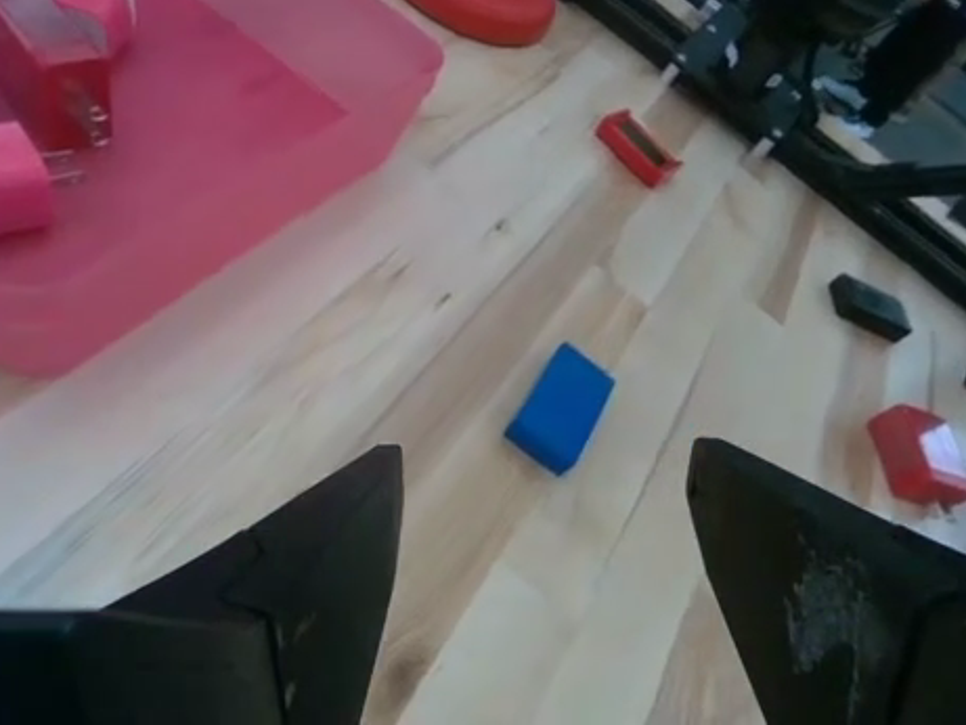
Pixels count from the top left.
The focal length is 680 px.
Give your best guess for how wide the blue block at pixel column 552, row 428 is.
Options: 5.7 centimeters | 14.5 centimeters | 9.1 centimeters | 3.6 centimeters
3.6 centimeters
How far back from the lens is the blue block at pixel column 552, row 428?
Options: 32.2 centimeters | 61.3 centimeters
32.2 centimeters
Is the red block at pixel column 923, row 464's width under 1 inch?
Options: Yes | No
No
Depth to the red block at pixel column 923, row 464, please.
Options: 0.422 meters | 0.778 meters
0.422 meters
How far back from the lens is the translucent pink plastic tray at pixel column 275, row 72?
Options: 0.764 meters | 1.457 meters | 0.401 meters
0.401 meters
